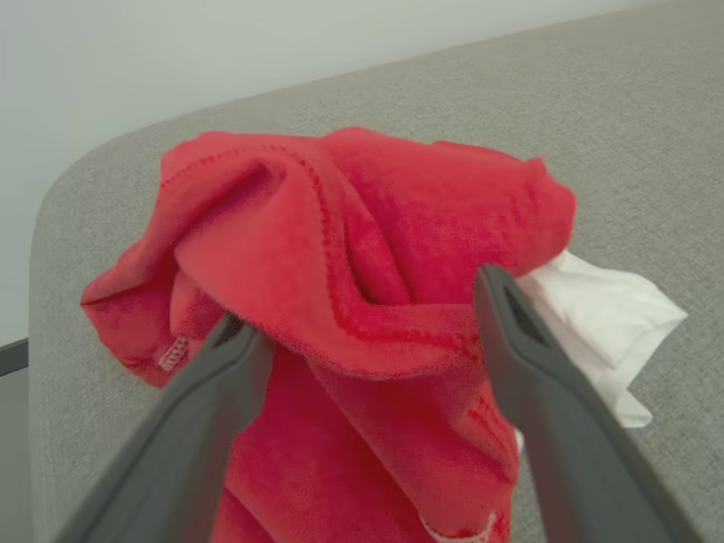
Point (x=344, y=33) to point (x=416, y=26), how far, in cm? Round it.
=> Around 8 cm.
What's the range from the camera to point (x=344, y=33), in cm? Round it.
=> Around 48 cm.
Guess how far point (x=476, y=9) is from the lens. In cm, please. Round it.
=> Around 52 cm.
